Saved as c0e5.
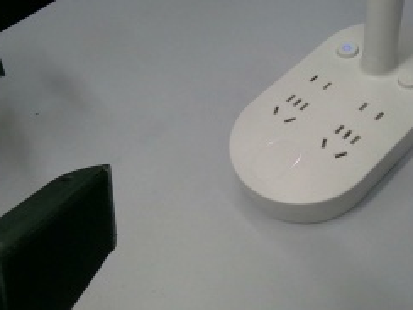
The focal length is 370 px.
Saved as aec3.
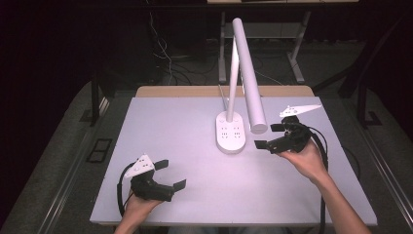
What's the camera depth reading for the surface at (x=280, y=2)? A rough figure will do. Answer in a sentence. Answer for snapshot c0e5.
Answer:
Its depth is about 14 inches.
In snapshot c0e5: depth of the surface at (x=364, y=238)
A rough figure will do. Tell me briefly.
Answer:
Estimated at 9 inches.
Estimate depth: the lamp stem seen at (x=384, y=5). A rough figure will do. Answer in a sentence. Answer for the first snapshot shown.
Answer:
I'd say 8 inches.
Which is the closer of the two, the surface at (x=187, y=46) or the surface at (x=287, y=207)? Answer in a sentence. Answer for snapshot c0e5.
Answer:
I'd say the surface at (x=287, y=207).
